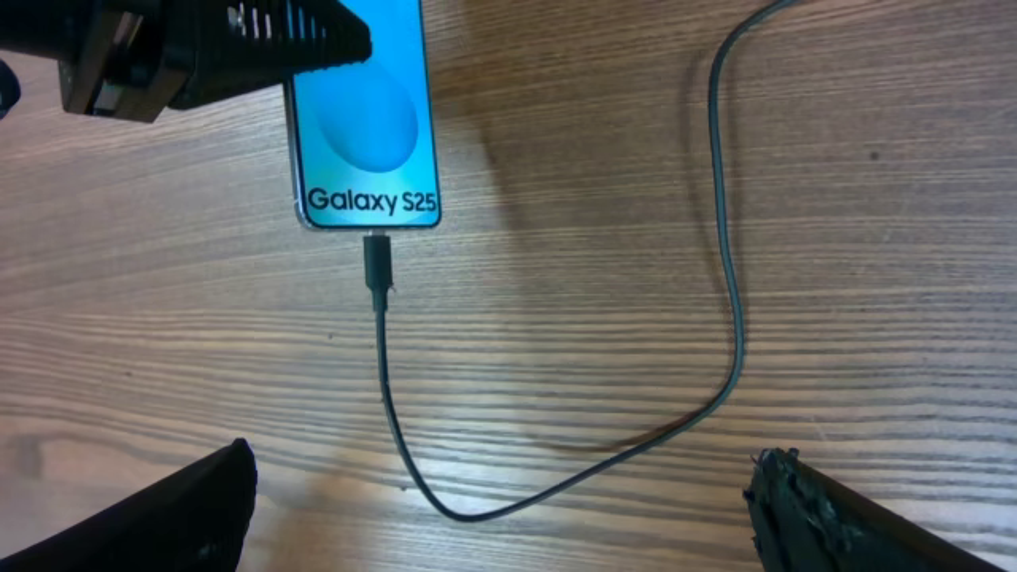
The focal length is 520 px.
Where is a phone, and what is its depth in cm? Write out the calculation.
Location: (358, 104)
Endpoints: (287, 124), (430, 109)
Size in the image = sqrt((430 - 287)^2 + (124 - 109)^2) = 144 px
Physical size: about 6.6 cm
Depth = focal length * physical size / size in the image = 520 * 6.6 / 144 = 23.8 cm
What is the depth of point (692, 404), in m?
0.271
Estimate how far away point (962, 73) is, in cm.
21.4
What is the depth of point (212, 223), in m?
0.353
